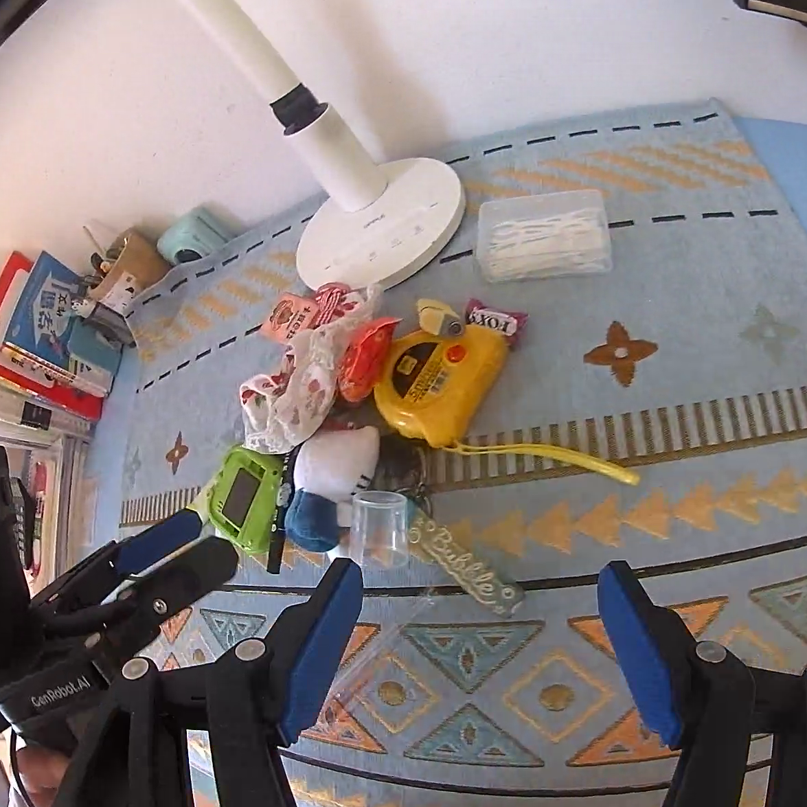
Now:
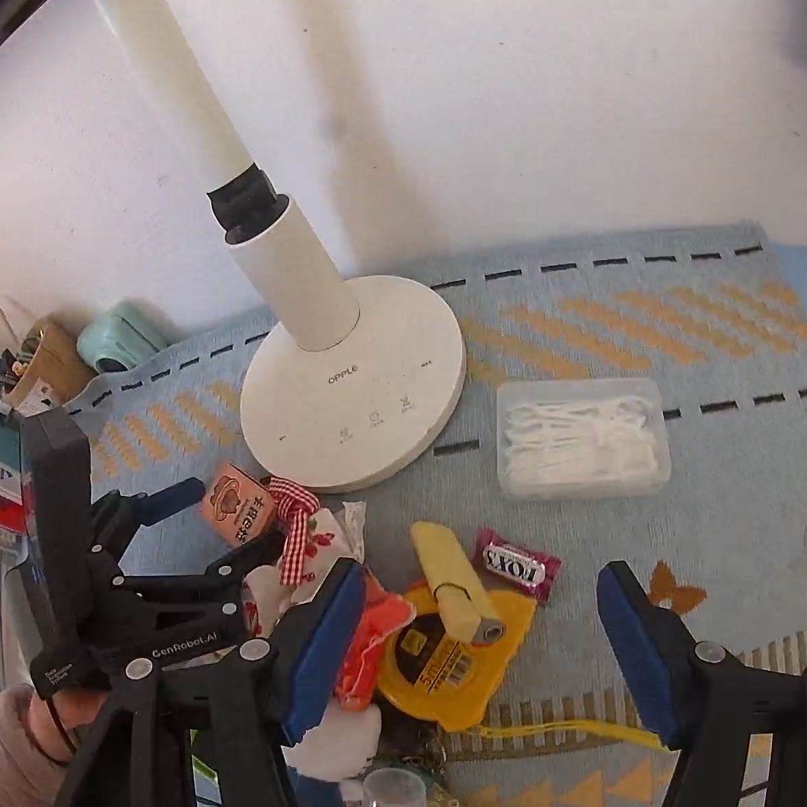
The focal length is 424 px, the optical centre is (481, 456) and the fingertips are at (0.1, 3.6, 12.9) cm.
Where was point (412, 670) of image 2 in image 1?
[403, 386]
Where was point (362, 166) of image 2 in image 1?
[381, 82]
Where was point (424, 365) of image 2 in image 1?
[432, 205]
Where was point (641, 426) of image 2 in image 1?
[588, 221]
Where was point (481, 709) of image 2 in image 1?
[461, 427]
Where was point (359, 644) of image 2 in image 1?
[359, 339]
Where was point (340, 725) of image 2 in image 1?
[339, 438]
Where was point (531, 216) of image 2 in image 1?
[515, 106]
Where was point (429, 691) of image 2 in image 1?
[414, 402]
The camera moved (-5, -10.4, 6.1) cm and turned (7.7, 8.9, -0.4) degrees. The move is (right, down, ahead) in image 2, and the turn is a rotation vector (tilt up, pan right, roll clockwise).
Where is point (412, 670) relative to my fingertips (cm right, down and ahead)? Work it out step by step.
Same point in image 1: (403, 386)
Lens distortion: too large to triangulate
Estimated depth ≈ 16.9 cm
Right of the camera ≈ -3.0 cm
Down from the camera ≈ 9.5 cm
Offset = (right, down, depth) - fingertips = (-3.0, 9.5, 16.9) - (0.1, 3.6, 12.9) = (-3.1, 5.9, 4.0) cm
Would the fingertips close on that exact spot? no
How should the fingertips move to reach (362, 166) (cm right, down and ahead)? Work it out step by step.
Same point in image 1: (381, 82)
Lens distortion: too large to triangulate
Estimated depth ≈ 21.0 cm
Right of the camera ≈ -7.4 cm
Down from the camera ≈ -18.0 cm
Offset = (right, down, depth) - fingertips = (-7.4, -18.0, 21.0) - (0.1, 3.6, 12.9) = (-7.5, -21.6, 8.1) cm
Would the fingertips close on that exact spot? no
